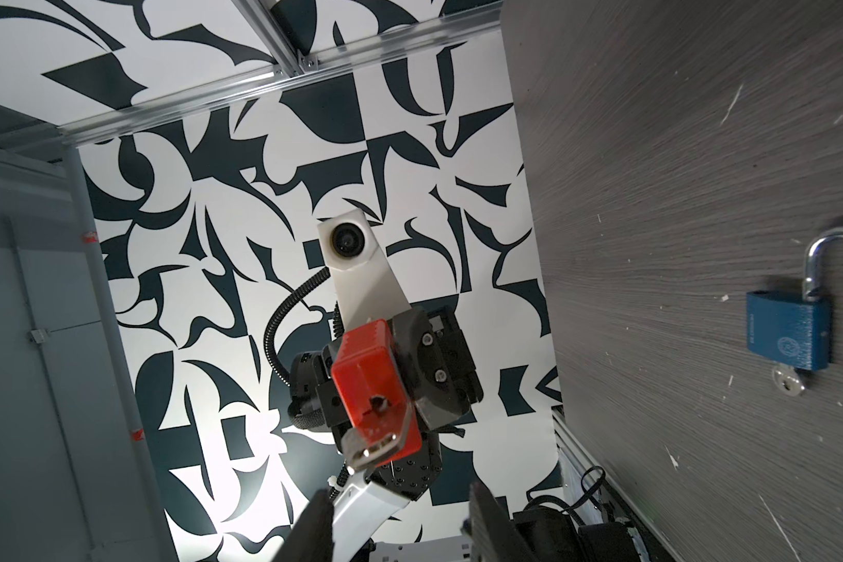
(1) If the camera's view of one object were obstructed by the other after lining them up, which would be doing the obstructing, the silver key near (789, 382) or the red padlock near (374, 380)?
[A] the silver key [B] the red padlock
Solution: [B] the red padlock
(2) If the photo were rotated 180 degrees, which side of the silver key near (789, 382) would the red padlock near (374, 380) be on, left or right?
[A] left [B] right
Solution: [B] right
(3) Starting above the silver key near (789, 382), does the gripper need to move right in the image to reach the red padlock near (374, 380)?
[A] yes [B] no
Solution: [B] no
